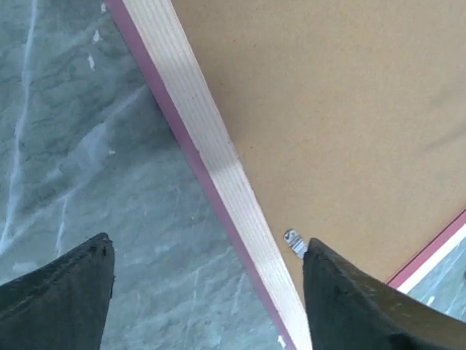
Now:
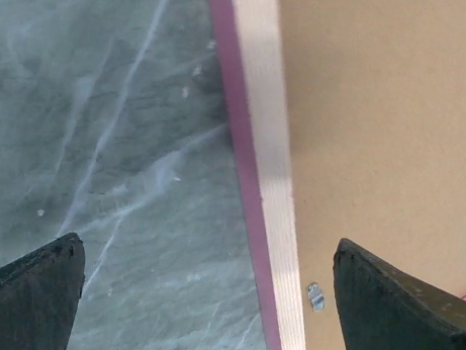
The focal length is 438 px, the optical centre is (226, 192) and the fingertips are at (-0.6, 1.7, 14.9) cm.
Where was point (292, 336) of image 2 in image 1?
[281, 289]
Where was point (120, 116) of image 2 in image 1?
[30, 100]
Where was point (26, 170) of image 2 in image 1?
out of view
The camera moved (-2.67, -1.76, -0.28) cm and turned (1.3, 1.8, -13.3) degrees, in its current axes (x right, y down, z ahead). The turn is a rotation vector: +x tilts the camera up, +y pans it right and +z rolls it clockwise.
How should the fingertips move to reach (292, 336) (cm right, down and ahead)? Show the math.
Same point in image 1: (281, 289)
Lens distortion: small
With the camera's turn undone = (281, 289) rotated by (-1.3, -1.8, 13.3) degrees = (242, 308)
Parallax in x = 242 - 292 = -50 px
Pixels from centre = 242 - 226 = 16 px
Depth = (focal length * move right - pixels from centre * move ahead) / parallax = (438 * (-2.67) - 16 * (-0.28)) / (-50) = (-1169.46 - (-4.48)) / (-50) = -1164.98 / (-50) = 23.3 cm
Right of the camera = (x - centre x) * depth / focal length = (292 - 226) * 23.3 / 438 = 3.5 cm
Down from the camera = (y - centre y) * depth / focal length = (336 - 192) * 23.3 / 438 = 7.7 cm
From the fingertips = (right, down, depth) - fingertips = (3.5, 7.7, 23.3) - (-0.6, 1.7, 14.9) = (4.1, 6.0, 8.4) cm
Between the fingers? no
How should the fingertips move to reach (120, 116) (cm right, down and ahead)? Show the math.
Same point in image 1: (30, 100)
Lens distortion: small
With the camera's turn undone = (30, 100) rotated by (-1.3, -1.8, 13.3) degrees = (40, 65)
Parallax in x = 40 - 120 = -80 px
Pixels from centre = 40 - 226 = -186 px
Depth = (focal length * move right - pixels from centre * move ahead) / parallax = (438 * (-2.67) - (-186) * (-0.28)) / (-80) = (-1169.46 - 52.08) / (-80) = -1221.54 / (-80) = 15.3 cm
Right of the camera = (x - centre x) * depth / focal length = (120 - 226) * 15.3 / 438 = -3.7 cm
Down from the camera = (y - centre y) * depth / focal length = (116 - 192) * 15.3 / 438 = -2.7 cm
From the fingertips = (right, down, depth) - fingertips = (-3.7, -2.7, 15.3) - (-0.6, 1.7, 14.9) = (-3.1, -4.4, 0.4) cm
Between the fingers? no
